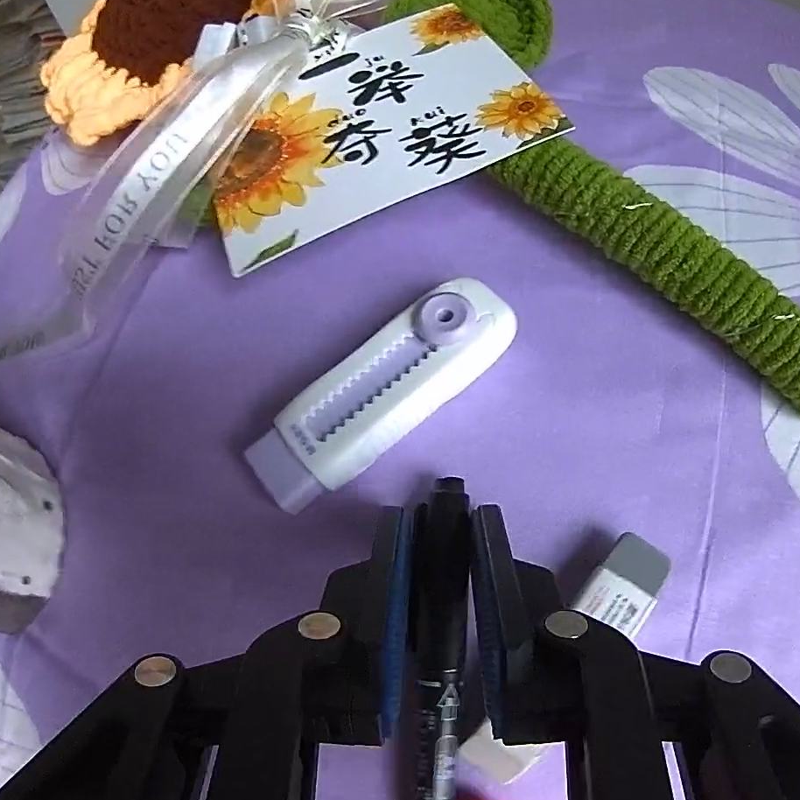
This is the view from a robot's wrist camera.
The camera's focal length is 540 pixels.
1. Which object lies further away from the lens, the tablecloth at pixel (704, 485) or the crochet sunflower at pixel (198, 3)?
the crochet sunflower
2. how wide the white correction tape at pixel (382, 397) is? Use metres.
0.025 metres
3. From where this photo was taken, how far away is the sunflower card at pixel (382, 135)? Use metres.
0.151 metres
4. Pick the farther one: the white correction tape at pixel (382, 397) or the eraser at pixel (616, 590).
the white correction tape
